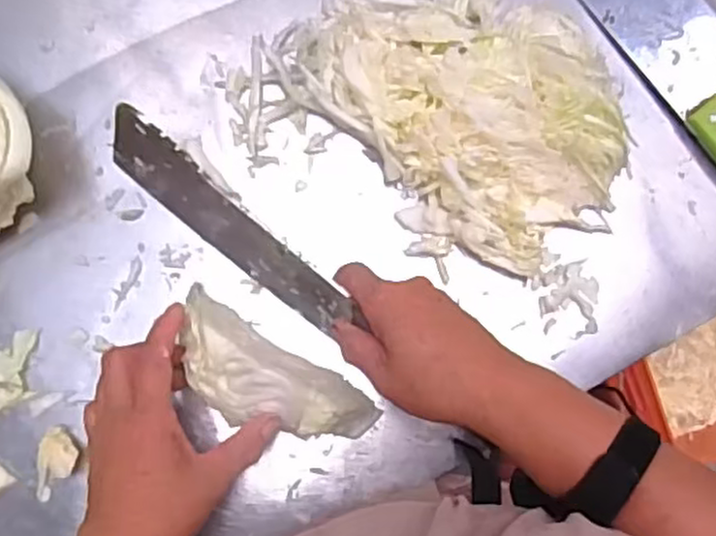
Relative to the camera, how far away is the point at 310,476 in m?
0.503

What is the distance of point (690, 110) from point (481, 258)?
0.196 m

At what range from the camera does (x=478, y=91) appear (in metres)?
0.491

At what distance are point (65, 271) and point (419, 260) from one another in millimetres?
239

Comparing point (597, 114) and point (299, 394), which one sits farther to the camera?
point (597, 114)

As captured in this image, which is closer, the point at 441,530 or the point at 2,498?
the point at 441,530

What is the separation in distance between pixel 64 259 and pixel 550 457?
0.353 metres

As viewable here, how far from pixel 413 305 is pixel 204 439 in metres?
0.195

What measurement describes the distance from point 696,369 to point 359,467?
76.4 centimetres

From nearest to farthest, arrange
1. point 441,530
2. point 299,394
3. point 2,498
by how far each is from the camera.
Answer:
1. point 441,530
2. point 299,394
3. point 2,498

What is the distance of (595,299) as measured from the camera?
0.518 metres

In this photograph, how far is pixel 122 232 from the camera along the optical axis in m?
0.531

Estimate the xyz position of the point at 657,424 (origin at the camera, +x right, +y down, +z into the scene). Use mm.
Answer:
(406, 211, 930)

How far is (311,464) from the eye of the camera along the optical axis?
504 millimetres

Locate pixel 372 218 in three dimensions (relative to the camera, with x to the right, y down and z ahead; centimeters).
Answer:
(1.3, -3.4, 53.2)

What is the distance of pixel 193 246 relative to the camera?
0.532 m

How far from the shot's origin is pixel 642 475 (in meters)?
0.342

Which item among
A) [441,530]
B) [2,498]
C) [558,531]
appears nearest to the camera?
[558,531]

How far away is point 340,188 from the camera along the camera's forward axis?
1.751 ft

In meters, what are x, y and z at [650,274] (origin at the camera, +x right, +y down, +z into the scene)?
(0.218, 0.004, 0.521)

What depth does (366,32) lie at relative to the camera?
0.517 metres

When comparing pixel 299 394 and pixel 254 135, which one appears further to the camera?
pixel 254 135

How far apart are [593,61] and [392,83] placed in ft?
0.453
